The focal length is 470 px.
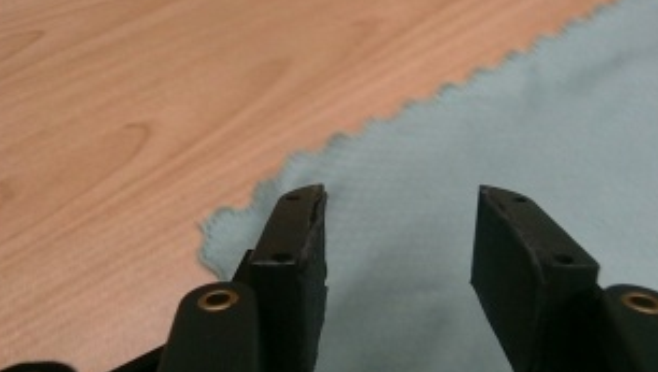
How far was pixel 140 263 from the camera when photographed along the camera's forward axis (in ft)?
0.420

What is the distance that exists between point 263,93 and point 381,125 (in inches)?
1.62

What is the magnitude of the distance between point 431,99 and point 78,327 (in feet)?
0.393

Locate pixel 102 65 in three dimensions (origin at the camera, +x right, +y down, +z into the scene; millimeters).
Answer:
(-79, -42, 167)

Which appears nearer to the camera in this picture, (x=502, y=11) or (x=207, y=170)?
(x=207, y=170)

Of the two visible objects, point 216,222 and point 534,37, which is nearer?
point 216,222

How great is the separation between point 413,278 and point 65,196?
10.3 centimetres

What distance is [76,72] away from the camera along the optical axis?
16.6 centimetres

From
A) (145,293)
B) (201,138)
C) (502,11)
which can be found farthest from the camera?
(502,11)

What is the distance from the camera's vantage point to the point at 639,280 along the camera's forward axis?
4.56 inches

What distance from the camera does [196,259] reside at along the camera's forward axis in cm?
12.7

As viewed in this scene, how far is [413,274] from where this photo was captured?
4.77 inches

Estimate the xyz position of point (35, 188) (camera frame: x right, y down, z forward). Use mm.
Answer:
(-87, 1, 142)

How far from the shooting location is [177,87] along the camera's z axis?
0.160 meters

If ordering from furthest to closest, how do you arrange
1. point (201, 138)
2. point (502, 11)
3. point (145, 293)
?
point (502, 11) > point (201, 138) > point (145, 293)

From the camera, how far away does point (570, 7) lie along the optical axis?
0.170m

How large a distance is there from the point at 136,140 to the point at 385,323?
0.312ft

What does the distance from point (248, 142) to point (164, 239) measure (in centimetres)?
3.8

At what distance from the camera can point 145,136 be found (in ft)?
0.492

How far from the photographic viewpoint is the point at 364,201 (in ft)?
0.438

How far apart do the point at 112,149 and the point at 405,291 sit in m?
0.099

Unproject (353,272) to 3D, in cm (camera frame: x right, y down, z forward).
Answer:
(0.7, 2.3, 12.3)
